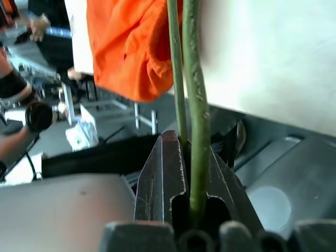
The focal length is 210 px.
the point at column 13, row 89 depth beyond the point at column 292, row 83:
0.239 m
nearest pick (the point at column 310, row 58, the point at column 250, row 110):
the point at column 310, row 58
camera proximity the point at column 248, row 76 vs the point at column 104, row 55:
the point at column 248, row 76
